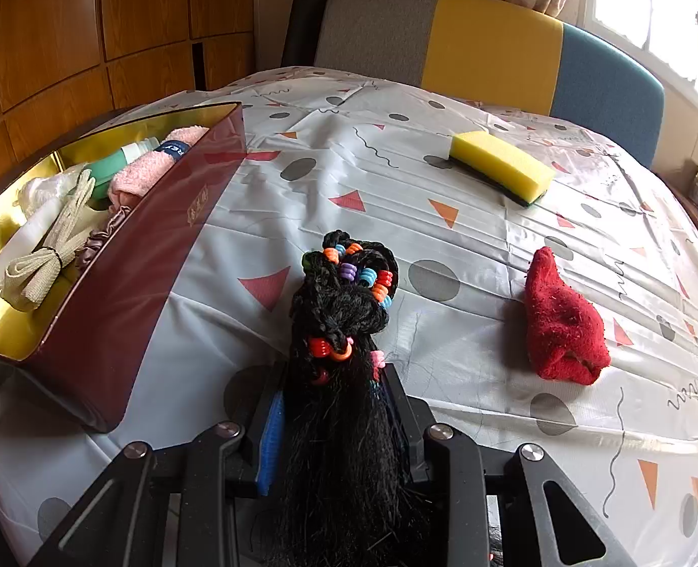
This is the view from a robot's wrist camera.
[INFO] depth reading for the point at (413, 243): 19.2 cm.
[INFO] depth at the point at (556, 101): 59.6 cm.
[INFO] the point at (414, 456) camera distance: 7.0 cm.
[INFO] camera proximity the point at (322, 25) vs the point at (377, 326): The point at (377, 326).
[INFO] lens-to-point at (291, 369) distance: 10.6 cm.
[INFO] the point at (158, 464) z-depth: 6.0 cm.
